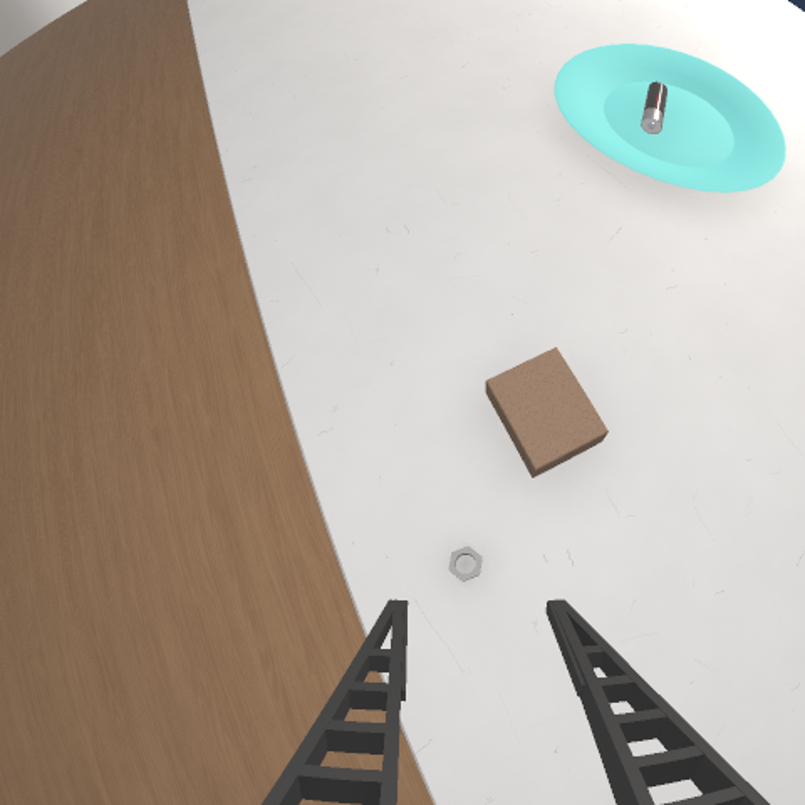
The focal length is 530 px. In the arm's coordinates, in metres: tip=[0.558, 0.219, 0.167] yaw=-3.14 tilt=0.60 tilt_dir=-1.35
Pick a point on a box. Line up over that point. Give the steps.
Box: at (545, 411)
Spot straight below the gripper: (480, 605)
Error right in the image ≈ 0.042 m
Error up in the image ≈ 0.119 m
Image right, in the arm's axes = (cos(yaw), sin(yaw)) = (cos(-3.14), sin(-3.14)) = (-1.000, -0.002)
Image up, in the arm's axes = (-sin(yaw), cos(yaw)) = (0.002, -1.000)
Move = error right × image right + error up × image up = 0.042 × (-1.000, -0.002) + 0.119 × (0.002, -1.000) = (-0.042, -0.119) m
New position = tip + move = (0.558, 0.219) + (-0.042, -0.119) = (0.516, 0.100) m
Distance to move = √((-0.042)² + (-0.119)²) = 0.126 m
Already lined up (within 0.02 m)? 0.126 ≥ 0.02, so no
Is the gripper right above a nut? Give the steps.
Nut: at (465, 552)
Spot straight below the gripper: (480, 605)
Error right in the image ≈ -0.010 m
Error up in the image ≈ 0.033 m
Image right, in the arm's axes = (cos(yaw), sin(yaw)) = (cos(-3.14), sin(-3.14)) = (-1.000, -0.002)
Image up, in the arm's axes = (-sin(yaw), cos(yaw)) = (0.002, -1.000)
Move = error right × image right + error up × image up = -0.010 × (-1.000, -0.002) + 0.033 × (0.002, -1.000) = (0.010, -0.033) m
New position = tip + move = (0.558, 0.219) + (0.010, -0.033) = (0.568, 0.186) m
Distance to move = √(0.010² + (-0.033)²) = 0.034 m
Lined up (within 0.02 m)? 0.034 ≥ 0.02, so no
